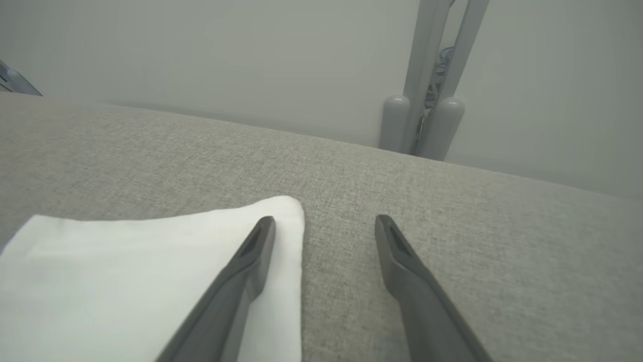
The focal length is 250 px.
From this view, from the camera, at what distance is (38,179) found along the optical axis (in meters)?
0.164
